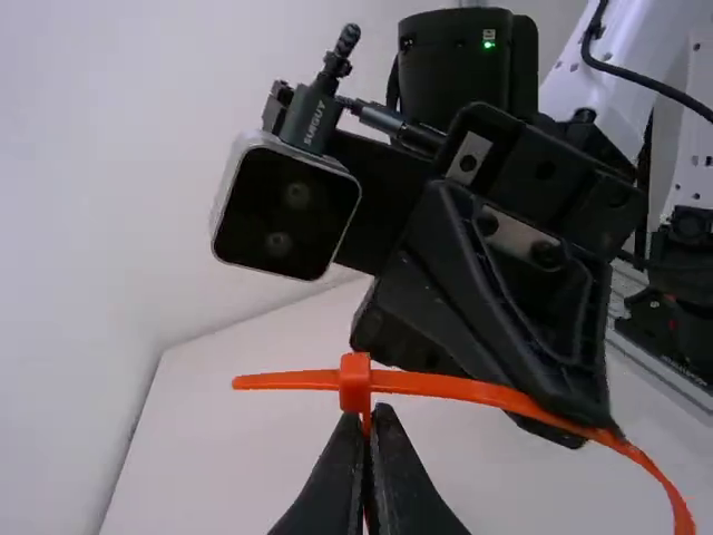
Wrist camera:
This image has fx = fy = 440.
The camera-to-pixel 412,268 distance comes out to 13.3 cm.
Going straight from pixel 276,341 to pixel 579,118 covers 66.8 cm.
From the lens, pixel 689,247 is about 37.6 cm away.
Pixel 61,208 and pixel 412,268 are 83.8 cm apart.
